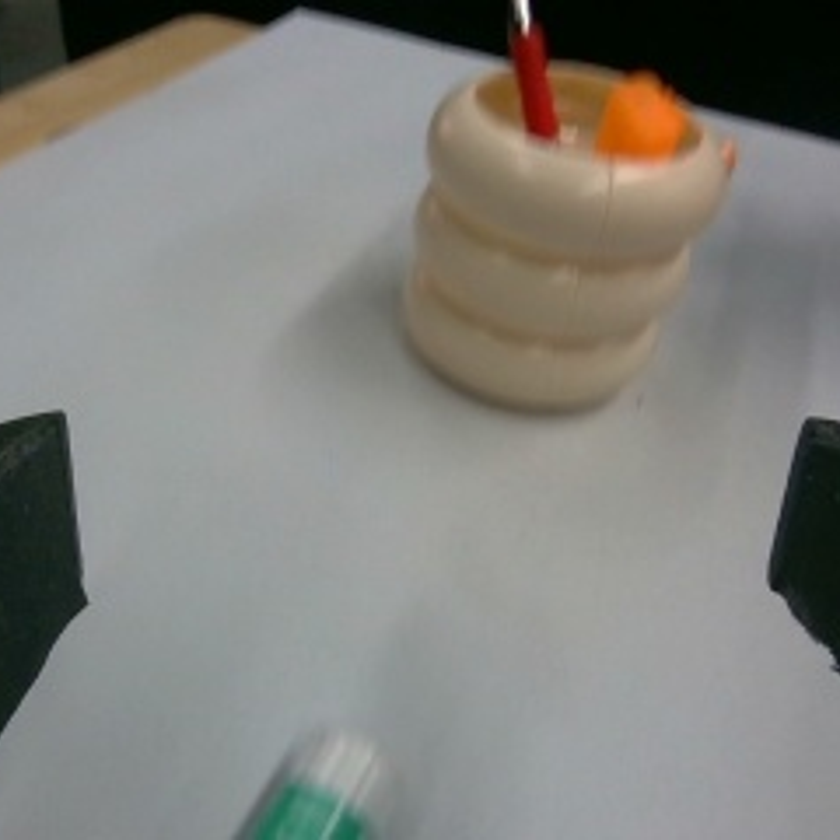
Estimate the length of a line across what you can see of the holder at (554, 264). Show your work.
Actual span ≈ 13.1 cm
Opposite edges: (472, 389), (617, 75)
Span in the image = sqrt((617 - 472)^2 + (389 - 75)^2) = 346 px
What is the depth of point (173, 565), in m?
0.229
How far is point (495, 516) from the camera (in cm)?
25.6
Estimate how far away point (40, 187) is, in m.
0.383
